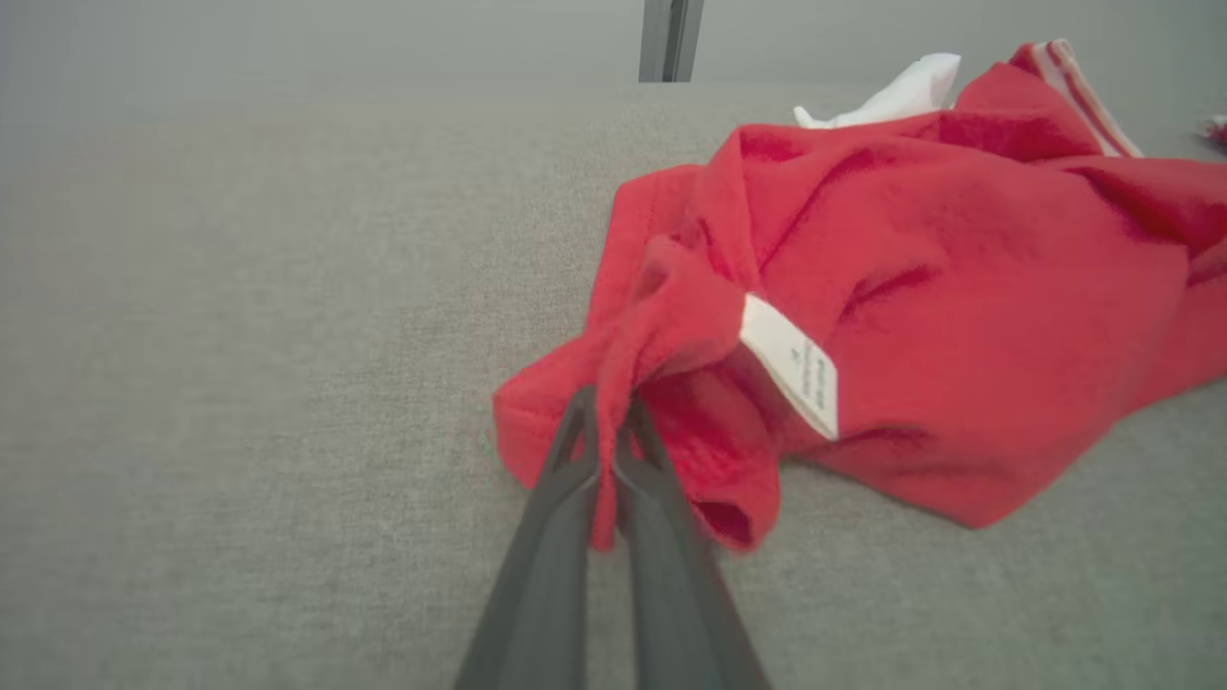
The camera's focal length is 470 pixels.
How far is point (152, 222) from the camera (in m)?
0.20
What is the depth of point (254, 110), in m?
0.27
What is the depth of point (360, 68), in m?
0.53
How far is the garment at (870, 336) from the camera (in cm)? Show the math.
Physical size ≈ 12.5 cm
Edges: (812, 130), (919, 505)
Size in the image = √((919 − 812)² + (505 − 130)²) = 390 px
Depth = focal length × physical size / size in the image = 470 × 12.5 / 390 = 15.1 cm
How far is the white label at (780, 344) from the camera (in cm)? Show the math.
Physical size ≈ 3.2 cm
Edges: (746, 303), (837, 413)
Size in the image = √((837 − 746)² + (413 − 303)²) = 143 px
Depth = focal length × physical size / size in the image = 470 × 3.2 / 143 = 10.5 cm
